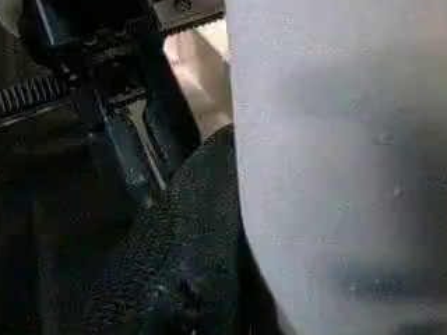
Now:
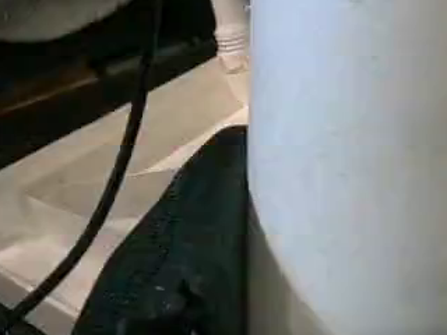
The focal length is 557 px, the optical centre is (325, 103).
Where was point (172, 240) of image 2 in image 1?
on the gripper
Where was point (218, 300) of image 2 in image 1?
on the gripper
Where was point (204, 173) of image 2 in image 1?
on the gripper
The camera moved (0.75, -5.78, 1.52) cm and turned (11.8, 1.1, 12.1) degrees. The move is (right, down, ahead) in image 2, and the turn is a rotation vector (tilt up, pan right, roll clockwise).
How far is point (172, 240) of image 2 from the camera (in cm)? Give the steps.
Match in image 1: it moves with the camera, so can't triangulate
Depth ≈ 7.2 cm
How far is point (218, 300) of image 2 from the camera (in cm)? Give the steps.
Match in image 1: it moves with the camera, so can't triangulate
Depth ≈ 6.9 cm
